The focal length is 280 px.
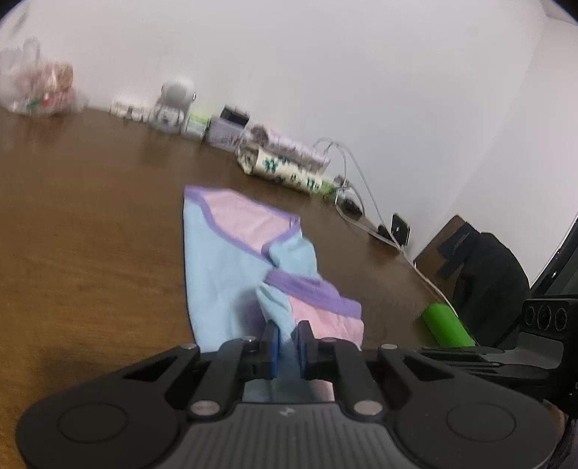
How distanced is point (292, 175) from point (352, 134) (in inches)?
18.69

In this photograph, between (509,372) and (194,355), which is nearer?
(194,355)

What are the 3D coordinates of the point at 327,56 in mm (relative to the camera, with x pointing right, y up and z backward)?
(106, 500, -653)

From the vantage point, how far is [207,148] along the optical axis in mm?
434

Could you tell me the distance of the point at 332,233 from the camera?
1.336ft

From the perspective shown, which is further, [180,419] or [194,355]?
[194,355]

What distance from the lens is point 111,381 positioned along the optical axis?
0.188 feet

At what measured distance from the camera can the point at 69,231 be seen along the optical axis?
6.33 inches

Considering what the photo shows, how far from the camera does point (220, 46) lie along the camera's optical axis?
55.0 cm

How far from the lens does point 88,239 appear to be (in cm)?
16.7

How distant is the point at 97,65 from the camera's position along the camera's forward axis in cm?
44.4

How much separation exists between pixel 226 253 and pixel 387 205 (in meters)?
0.987

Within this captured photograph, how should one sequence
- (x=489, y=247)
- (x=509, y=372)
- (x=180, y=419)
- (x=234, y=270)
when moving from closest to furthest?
(x=180, y=419)
(x=509, y=372)
(x=234, y=270)
(x=489, y=247)

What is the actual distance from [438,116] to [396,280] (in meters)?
0.843

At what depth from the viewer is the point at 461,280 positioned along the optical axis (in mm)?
767

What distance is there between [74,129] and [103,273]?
0.269 metres

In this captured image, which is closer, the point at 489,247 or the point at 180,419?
the point at 180,419

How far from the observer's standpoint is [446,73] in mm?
776

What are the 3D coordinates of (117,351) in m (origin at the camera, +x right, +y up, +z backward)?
(-0.094, -0.062, -0.120)

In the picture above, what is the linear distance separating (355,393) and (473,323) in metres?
0.886

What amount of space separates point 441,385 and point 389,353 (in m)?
0.029

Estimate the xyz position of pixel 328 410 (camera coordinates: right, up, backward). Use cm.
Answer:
(0.9, -4.1, -5.5)

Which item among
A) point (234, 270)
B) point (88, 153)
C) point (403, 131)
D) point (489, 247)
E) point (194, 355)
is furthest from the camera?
point (403, 131)
